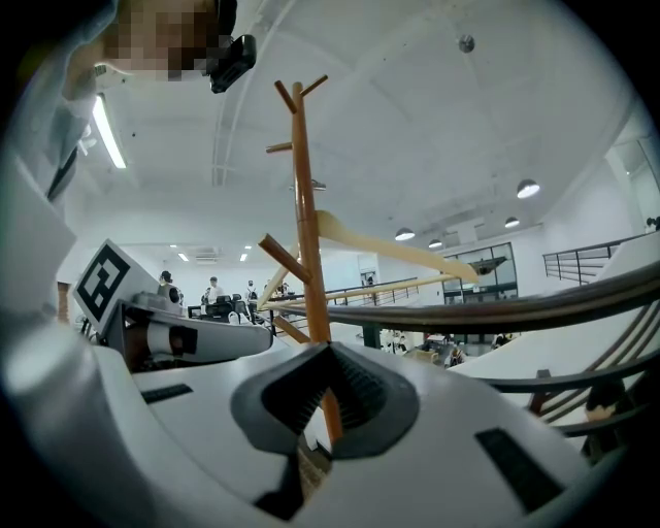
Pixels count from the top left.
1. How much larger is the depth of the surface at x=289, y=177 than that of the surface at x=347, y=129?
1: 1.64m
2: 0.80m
2: 0.80m
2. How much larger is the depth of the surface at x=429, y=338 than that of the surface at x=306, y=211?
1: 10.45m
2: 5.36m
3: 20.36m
2: 5.36m
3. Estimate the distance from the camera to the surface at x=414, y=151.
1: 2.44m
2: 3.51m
1: 2.44m
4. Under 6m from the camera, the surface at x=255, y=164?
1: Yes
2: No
1: Yes
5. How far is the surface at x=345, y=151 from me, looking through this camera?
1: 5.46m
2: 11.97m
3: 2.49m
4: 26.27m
3: 2.49m
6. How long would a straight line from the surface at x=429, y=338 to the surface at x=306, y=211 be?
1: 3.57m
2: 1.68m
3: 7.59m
3: 7.59m
